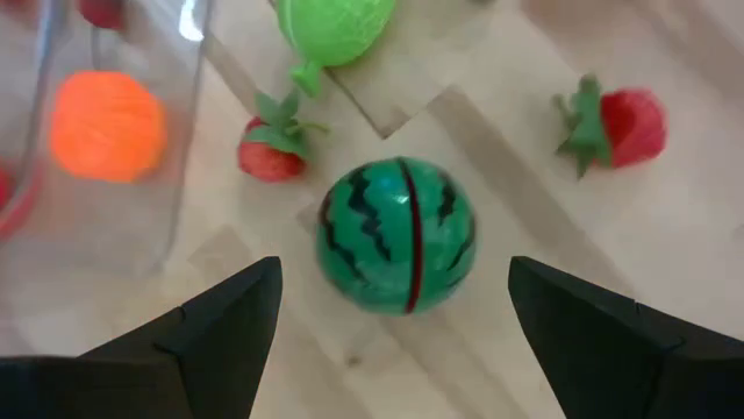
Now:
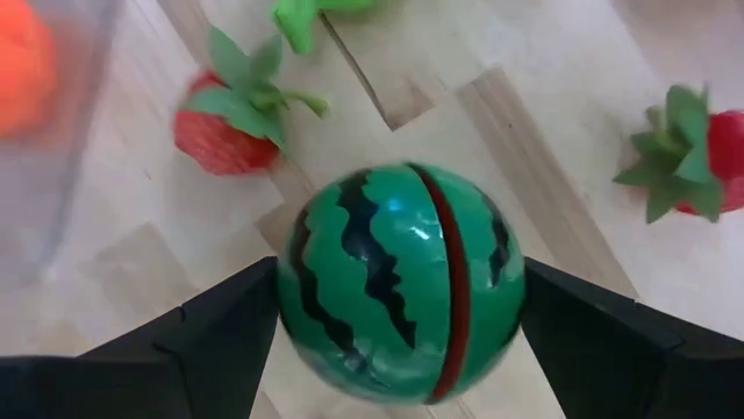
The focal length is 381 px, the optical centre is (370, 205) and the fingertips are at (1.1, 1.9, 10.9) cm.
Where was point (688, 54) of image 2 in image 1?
[597, 50]
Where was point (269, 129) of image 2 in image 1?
[296, 148]
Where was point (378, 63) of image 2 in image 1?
[369, 95]
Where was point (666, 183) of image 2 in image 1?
[586, 149]
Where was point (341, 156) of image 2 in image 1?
[349, 162]
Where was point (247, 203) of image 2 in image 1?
[289, 202]
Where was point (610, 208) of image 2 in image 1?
[555, 176]
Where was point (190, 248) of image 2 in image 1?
[254, 237]
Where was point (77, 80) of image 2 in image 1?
[178, 137]
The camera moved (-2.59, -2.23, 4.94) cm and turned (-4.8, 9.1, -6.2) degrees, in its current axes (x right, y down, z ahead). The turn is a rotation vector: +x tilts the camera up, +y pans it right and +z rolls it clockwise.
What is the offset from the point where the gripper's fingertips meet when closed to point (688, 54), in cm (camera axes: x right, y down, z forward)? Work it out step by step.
Same point in image 1: (597, 50)
Lens distortion: small
Without the rotation = (597, 50) rotated by (4.8, -9.1, 6.2) degrees = (543, 47)
Disparity in x = 543 - 688 = -145 px
Pixels from centre = 543 - 370 = 173 px
Depth = (focal length * move right - pixels from centre * move ahead) / disparity = (381 * (-2.59) - 173 * 4.94) / (-145) = (-986.79 - 854.62) / (-145) = -1841.41 / (-145) = 12.7 cm
Right of the camera ≈ 10.8 cm
Down from the camera ≈ -5.1 cm
From the fingertips = (right, down, depth) - fingertips = (10.8, -5.1, 12.7) - (1.1, 1.9, 10.9) = (9.7, -7.0, 1.8) cm
Between the fingers? no
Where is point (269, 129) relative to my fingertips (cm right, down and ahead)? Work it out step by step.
Same point in image 1: (296, 148)
Lens distortion: small
Without the rotation = (296, 148) rotated by (4.8, -9.1, 6.2) degrees = (238, 100)
Disparity in x = 238 - 269 = -31 px
Pixels from centre = 238 - 370 = -132 px
Depth = (focal length * move right - pixels from centre * move ahead) / disparity = (381 * (-2.59) - (-132) * 4.94) / (-31) = (-986.79 - (-652.08)) / (-31) = -334.71 / (-31) = 10.8 cm
Right of the camera = (x - centre x) * depth / focal length = (269 - 370) * 10.8 / 381 = -2.9 cm
Down from the camera = (y - centre y) * depth / focal length = (129 - 205) * 10.8 / 381 = -2.2 cm
From the fingertips = (right, down, depth) - fingertips = (-2.9, -2.2, 10.8) - (1.1, 1.9, 10.9) = (-4.0, -4.1, -0.1) cm
Between the fingers? no
